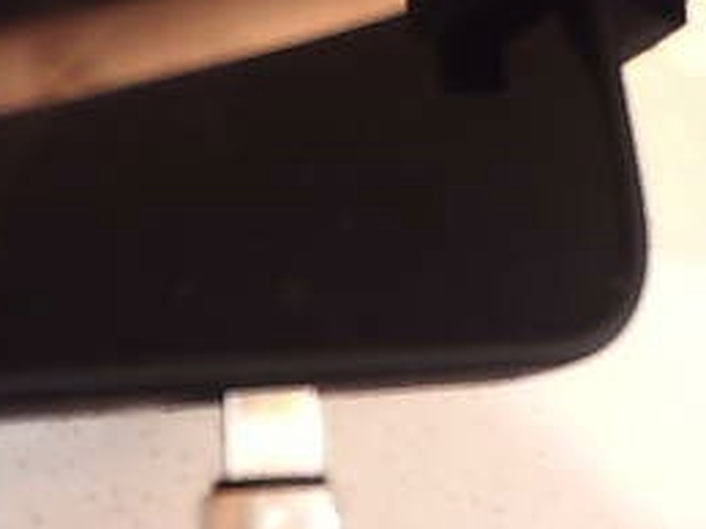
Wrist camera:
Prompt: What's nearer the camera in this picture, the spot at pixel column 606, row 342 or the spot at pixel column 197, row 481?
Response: the spot at pixel column 606, row 342

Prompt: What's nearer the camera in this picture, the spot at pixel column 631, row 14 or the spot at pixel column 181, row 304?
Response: the spot at pixel column 181, row 304

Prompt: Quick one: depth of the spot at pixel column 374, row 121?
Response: About 0.101 meters from the camera.

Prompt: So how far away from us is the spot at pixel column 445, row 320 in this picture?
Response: Somewhere near 0.097 meters.

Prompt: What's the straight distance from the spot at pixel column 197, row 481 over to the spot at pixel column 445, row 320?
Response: Approximately 0.113 meters.

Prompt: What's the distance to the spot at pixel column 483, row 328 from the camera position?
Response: Approximately 0.098 meters.

